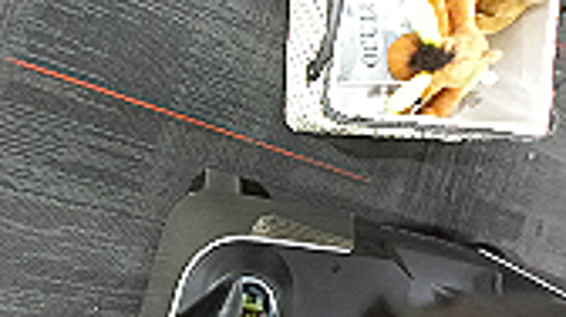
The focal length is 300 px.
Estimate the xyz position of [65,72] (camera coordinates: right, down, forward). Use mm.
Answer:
(-309, -137, 435)

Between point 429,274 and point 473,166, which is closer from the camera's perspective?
point 429,274

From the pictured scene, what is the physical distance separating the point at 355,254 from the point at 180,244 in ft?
0.552

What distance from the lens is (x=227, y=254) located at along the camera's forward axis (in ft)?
0.831

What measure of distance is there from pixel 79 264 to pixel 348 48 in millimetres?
522

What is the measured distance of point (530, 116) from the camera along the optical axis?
0.485 metres

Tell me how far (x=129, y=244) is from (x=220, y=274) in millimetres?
304

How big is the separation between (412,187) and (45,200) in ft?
2.130

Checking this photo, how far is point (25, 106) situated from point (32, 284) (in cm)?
26.2

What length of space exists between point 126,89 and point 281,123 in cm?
25.2

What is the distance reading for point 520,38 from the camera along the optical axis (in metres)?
0.495

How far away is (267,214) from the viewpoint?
0.321 metres

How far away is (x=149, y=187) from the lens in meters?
0.481

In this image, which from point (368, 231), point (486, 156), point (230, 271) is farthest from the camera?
point (486, 156)

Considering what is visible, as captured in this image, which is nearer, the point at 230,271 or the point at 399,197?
the point at 230,271

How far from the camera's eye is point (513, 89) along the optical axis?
506mm

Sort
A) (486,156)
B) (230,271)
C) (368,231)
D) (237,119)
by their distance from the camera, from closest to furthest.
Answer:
(230,271) → (368,231) → (237,119) → (486,156)

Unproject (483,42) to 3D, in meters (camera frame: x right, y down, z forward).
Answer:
(0.294, -0.180, 0.432)

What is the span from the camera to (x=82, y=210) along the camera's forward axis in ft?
1.495

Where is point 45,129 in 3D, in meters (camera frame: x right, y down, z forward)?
(-0.338, -0.054, 0.434)

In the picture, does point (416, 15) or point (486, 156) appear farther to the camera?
point (486, 156)

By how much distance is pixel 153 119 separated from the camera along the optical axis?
474 mm

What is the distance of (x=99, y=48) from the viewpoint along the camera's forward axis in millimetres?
444
